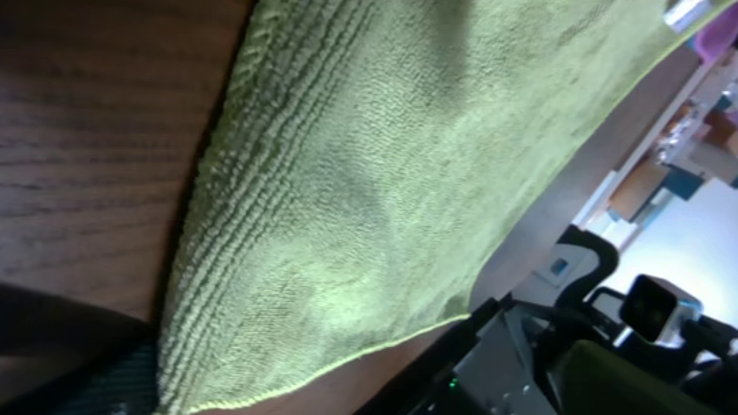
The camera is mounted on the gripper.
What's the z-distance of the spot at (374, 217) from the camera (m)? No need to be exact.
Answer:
Close to 0.14 meters.
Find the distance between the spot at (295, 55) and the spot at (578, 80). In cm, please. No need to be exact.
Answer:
Approximately 20 centimeters.
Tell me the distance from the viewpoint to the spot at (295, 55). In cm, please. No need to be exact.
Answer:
Maybe 8 centimeters.
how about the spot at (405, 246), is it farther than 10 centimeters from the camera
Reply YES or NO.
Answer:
YES.
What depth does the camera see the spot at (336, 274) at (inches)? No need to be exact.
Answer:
It's roughly 6 inches from the lens.
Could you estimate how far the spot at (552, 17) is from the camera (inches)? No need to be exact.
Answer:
Somewhere near 6 inches.
